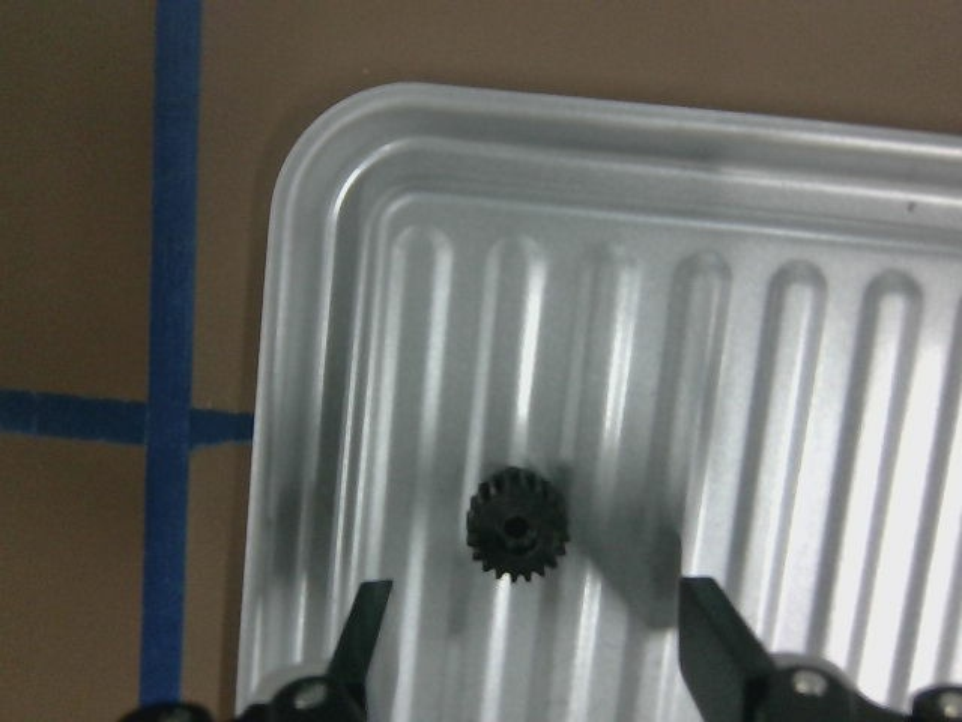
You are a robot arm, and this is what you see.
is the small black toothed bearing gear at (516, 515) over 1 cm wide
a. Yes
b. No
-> a.
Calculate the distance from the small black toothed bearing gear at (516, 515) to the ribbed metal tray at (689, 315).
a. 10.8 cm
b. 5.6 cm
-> b.
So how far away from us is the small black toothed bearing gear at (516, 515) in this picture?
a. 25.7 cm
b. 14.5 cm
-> b.
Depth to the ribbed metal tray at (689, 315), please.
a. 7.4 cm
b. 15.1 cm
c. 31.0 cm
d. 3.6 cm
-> b.
